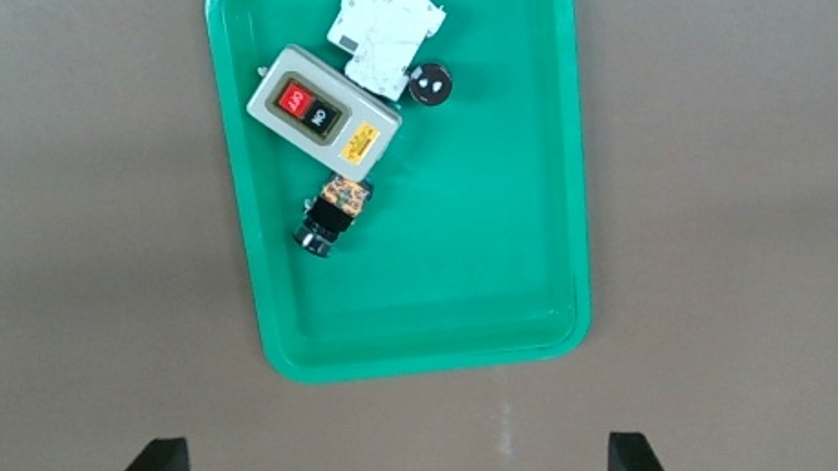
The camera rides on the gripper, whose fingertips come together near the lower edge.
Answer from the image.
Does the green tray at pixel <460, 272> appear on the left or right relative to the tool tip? right
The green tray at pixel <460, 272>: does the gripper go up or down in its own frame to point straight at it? down
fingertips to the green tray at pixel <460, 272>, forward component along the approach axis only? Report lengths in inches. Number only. 16.5
